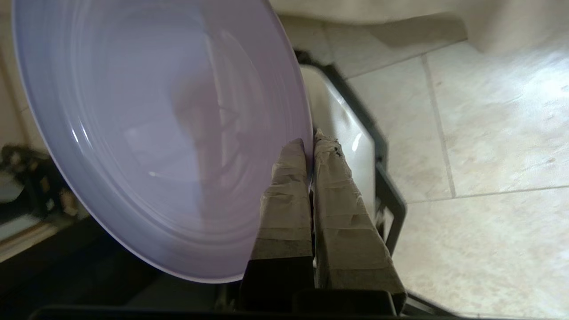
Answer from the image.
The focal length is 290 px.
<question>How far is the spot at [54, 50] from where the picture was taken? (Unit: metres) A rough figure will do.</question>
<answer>0.17 m.</answer>
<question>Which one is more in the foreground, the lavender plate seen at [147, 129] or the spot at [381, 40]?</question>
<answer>The lavender plate seen at [147, 129].</answer>
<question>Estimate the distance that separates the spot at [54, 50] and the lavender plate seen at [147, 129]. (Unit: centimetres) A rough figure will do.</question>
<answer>7 cm.</answer>
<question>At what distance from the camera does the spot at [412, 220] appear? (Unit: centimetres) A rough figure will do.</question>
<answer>72 cm.</answer>
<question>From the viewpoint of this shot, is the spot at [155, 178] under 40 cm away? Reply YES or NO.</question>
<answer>YES.</answer>
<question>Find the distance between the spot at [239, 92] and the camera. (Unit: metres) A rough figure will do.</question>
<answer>0.17 m.</answer>
